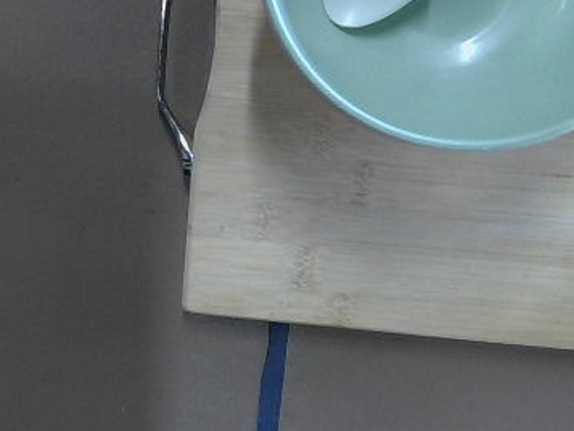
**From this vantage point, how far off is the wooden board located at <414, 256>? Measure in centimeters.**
about 32.6 centimeters

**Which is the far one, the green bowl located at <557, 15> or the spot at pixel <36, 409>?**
the spot at pixel <36, 409>

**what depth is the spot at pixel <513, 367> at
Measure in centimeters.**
about 34.7 centimeters

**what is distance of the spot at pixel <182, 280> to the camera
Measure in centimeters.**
about 33.6 centimeters

